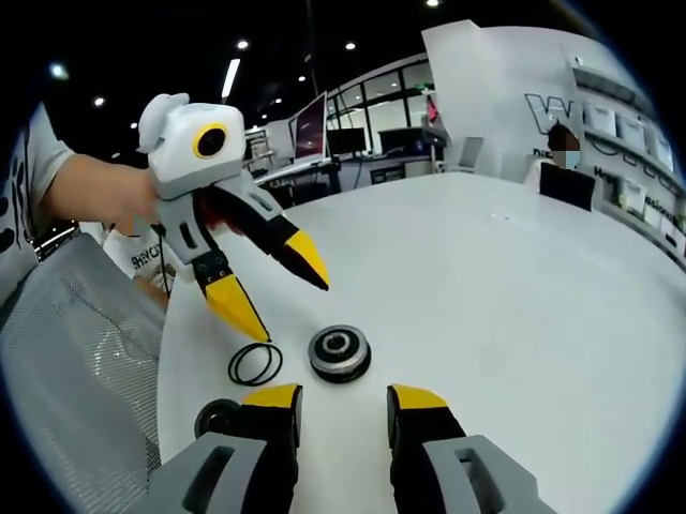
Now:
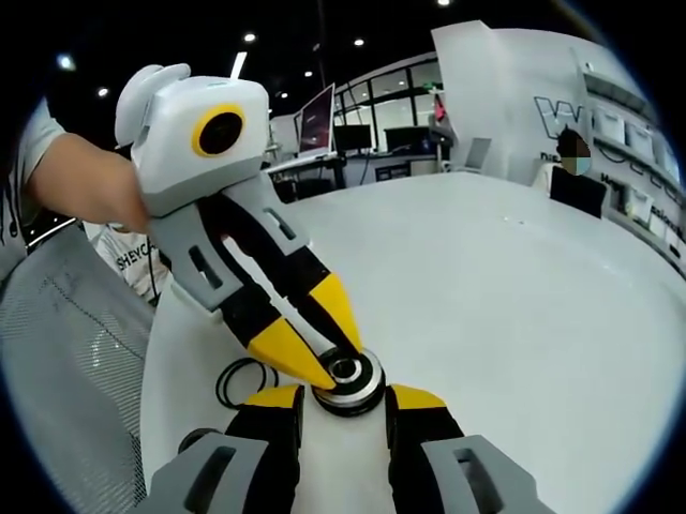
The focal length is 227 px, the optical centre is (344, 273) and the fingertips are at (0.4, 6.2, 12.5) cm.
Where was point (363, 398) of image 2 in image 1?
[352, 364]
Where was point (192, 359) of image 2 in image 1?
[205, 346]
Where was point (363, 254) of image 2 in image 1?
[357, 252]
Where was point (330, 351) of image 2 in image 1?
[324, 330]
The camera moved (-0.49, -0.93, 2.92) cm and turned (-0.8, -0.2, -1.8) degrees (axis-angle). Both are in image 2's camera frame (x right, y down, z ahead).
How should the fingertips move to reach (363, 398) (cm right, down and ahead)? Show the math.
Match in image 1: (352, 364)
Lens distortion: too large to triangulate
Depth by eye ≈ 10.7 cm
Right of the camera ≈ 1.0 cm
Down from the camera ≈ 6.6 cm
Offset = (right, down, depth) - fingertips = (1.0, 6.6, 10.7) - (0.4, 6.2, 12.5) = (0.6, 0.4, -1.8) cm
Between the fingers? yes
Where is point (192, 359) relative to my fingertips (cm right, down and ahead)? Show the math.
Match in image 1: (205, 346)
Lens distortion: too large to triangulate
Depth by eye ≈ 15.5 cm
Right of the camera ≈ -13.2 cm
Down from the camera ≈ 7.5 cm
Offset = (right, down, depth) - fingertips = (-13.2, 7.5, 15.5) - (0.4, 6.2, 12.5) = (-13.6, 1.3, 3.0) cm
Between the fingers? no
